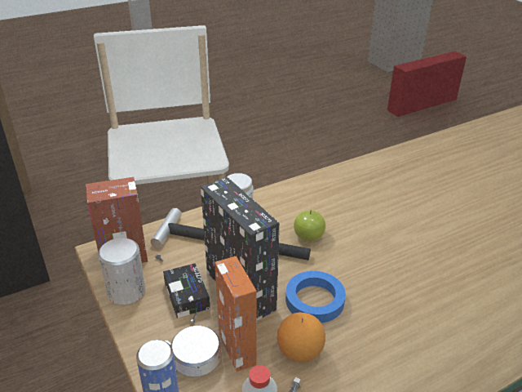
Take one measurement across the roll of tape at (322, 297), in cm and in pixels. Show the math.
True size ≈ 11.2 cm
Edge pixels: (287, 285), (344, 305)
Apparent size = sqrt((344 - 287)^2 + (305 - 285)^2) = 60 px
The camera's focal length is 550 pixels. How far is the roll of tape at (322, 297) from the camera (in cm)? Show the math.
Distance = focal length * true size / apparent size = 550 * 11.2 / 60 = 102.7 cm
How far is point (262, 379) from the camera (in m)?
0.774
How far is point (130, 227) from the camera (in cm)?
107.2
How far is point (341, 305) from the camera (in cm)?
100.9
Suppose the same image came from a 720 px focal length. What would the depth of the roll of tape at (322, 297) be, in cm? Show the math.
Distance = focal length * true size / apparent size = 720 * 11.2 / 60 = 134.4 cm
